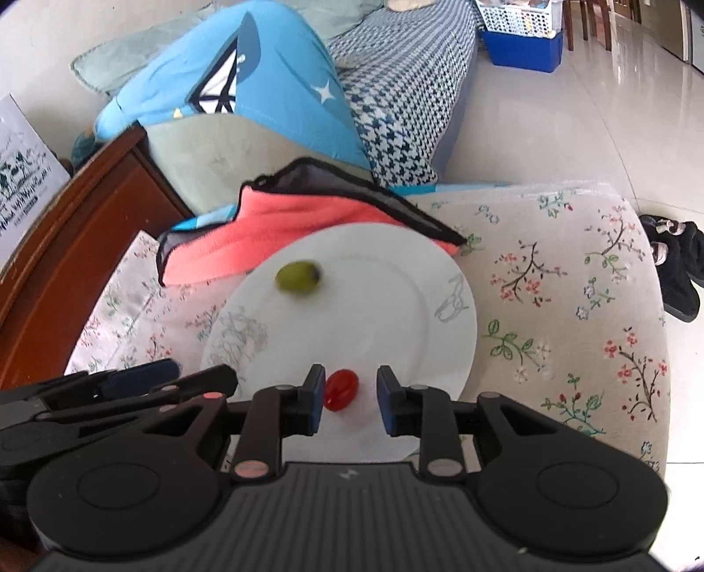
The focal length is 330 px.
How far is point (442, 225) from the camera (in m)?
0.24
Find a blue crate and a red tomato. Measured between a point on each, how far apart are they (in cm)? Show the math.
Blue crate: pixel (541, 54), depth: about 97.5 cm
Red tomato: pixel (343, 384), depth: about 19.1 cm
Difference in the image plane: about 143.9 cm
Depth difference = 97.5 - 19.1 = 78.4 cm
Total distance = sqrt(difference in the image plane^2 + depth difference^2) = sqrt(143.9^2 + 78.4^2) = 163.9 cm
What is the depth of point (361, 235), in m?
0.27
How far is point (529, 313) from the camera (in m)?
0.19
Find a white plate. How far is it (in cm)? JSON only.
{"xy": [392, 300], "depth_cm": 22.7}
